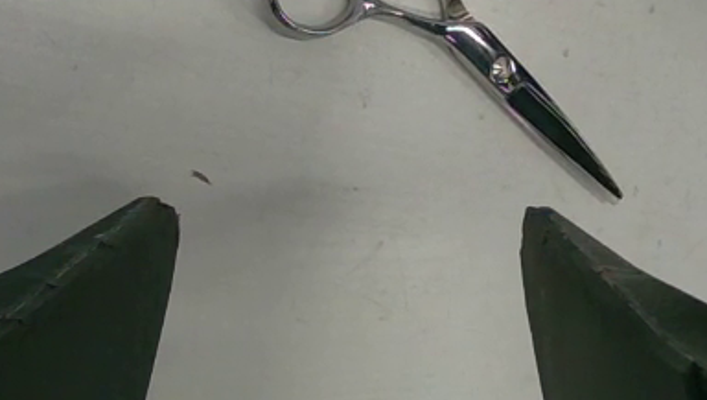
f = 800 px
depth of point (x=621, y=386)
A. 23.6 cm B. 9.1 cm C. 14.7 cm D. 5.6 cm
B
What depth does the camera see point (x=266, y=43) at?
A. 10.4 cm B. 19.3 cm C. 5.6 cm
B
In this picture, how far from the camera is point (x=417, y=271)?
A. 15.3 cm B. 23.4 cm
B
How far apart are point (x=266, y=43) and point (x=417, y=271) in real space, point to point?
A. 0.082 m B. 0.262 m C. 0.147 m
A
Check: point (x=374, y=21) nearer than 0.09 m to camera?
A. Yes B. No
B
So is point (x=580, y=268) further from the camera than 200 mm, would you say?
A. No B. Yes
A
